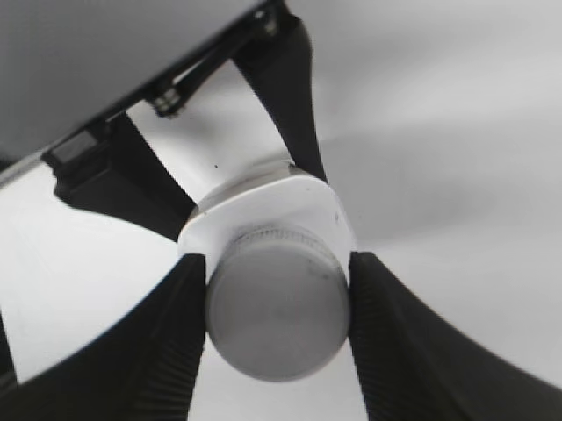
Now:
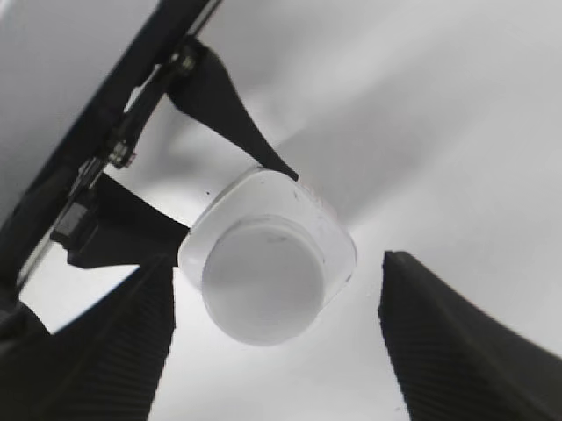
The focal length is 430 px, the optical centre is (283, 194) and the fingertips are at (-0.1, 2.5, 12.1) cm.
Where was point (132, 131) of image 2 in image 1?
[189, 81]
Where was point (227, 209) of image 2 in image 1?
[257, 203]
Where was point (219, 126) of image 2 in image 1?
[276, 108]
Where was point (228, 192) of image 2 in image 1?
[262, 185]
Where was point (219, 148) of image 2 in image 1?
[246, 125]
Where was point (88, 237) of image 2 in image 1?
[91, 175]
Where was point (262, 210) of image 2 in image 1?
[299, 221]
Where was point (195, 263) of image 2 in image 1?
[198, 246]
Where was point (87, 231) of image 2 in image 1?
[90, 168]
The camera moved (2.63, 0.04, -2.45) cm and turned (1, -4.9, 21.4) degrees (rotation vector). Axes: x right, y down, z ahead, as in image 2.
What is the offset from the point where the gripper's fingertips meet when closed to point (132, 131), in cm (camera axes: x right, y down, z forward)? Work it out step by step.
In image 1: (189, 81)
Lens distortion: small
Without the rotation = (189, 81) rotated by (-1, 4.9, -21.4) degrees = (194, 125)
Disparity in x = 194 - 132 = 62 px
Pixels from centre = 194 - 283 = -89 px
Depth = (focal length * move right - pixels from centre * move ahead) / disparity = (430 * 2.63 - (-89) * (-2.45)) / 62 = (1130.9 - 218.05) / 62 = 912.85 / 62 = 14.7 cm
Right of the camera = (x - centre x) * depth / focal length = (132 - 283) * 14.7 / 430 = -5.2 cm
Down from the camera = (y - centre y) * depth / focal length = (131 - 194) * 14.7 / 430 = -2.2 cm
From the fingertips = (right, down, depth) - fingertips = (-5.2, -2.2, 14.7) - (-0.1, 2.5, 12.1) = (-5.1, -4.7, 2.6) cm
Between the fingers? no
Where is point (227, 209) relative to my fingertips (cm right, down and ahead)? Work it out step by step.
In image 1: (257, 203)
Lens distortion: small
Without the rotation = (257, 203) rotated by (-1, 4.9, -21.4) degrees = (299, 212)
Disparity in x = 299 - 227 = 72 px
Pixels from centre = 299 - 283 = 16 px
Depth = (focal length * move right - pixels from centre * move ahead) / disparity = (430 * 2.63 - 16 * (-2.45)) / 72 = (1130.9 - (-39.2)) / 72 = 1170.1 / 72 = 16.3 cm
Right of the camera = (x - centre x) * depth / focal length = (227 - 283) * 16.3 / 430 = -2.1 cm
Down from the camera = (y - centre y) * depth / focal length = (209 - 194) * 16.3 / 430 = 0.6 cm
From the fingertips = (right, down, depth) - fingertips = (-2.1, 0.6, 16.3) - (-0.1, 2.5, 12.1) = (-2.0, -1.9, 4.2) cm
Between the fingers? no
